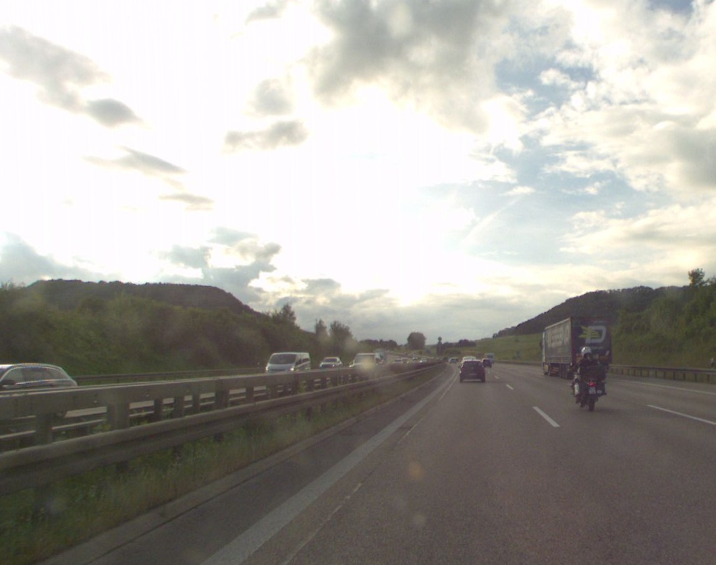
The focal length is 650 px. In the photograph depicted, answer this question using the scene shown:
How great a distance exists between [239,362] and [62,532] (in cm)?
6879

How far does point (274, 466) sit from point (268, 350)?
2815 inches

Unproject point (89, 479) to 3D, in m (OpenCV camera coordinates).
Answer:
(-2.67, 2.03, 7.15)

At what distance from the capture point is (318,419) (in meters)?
13.4

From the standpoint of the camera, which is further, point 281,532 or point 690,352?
point 690,352

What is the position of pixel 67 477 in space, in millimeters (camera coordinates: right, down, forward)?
(-2430, 1679, 6026)

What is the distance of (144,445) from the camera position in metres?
7.31

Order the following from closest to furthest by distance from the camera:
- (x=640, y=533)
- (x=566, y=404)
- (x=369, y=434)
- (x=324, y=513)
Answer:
(x=640, y=533), (x=324, y=513), (x=369, y=434), (x=566, y=404)

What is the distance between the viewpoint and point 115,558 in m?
5.36

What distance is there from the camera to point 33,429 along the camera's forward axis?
310 inches

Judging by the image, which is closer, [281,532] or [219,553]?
[219,553]

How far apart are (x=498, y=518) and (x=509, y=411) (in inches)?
485

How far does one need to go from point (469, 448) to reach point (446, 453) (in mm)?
730

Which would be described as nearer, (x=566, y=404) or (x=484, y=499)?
(x=484, y=499)

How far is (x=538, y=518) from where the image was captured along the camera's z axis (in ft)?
18.9

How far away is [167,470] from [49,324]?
38464 mm

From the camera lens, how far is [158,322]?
59912mm

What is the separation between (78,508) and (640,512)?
522cm

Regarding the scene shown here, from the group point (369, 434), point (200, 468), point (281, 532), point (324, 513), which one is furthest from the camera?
point (369, 434)

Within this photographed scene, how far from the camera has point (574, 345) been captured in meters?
38.2

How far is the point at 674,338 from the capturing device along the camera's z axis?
5852 cm

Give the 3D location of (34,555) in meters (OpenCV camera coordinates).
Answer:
(-2.27, 1.96, 5.03)

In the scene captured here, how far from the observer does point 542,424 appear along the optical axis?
556 inches
